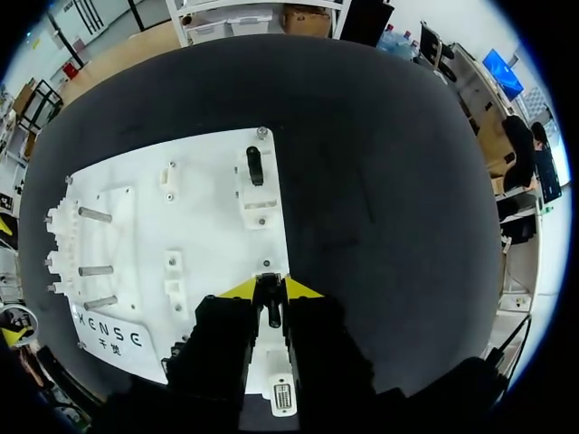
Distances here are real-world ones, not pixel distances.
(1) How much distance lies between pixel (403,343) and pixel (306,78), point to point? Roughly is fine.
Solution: about 33 centimetres
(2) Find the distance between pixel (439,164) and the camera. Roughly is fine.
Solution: about 18 centimetres
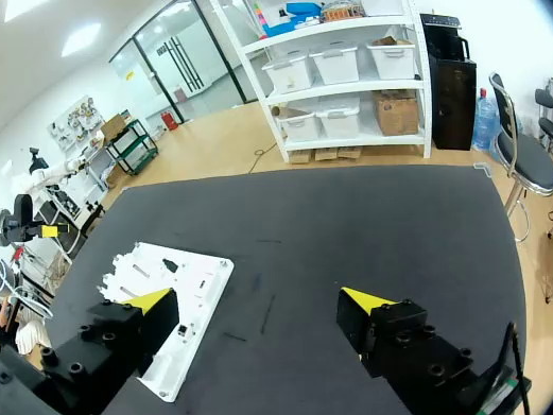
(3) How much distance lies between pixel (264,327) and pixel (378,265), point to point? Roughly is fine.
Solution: about 17 centimetres
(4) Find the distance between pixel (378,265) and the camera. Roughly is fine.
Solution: about 27 centimetres
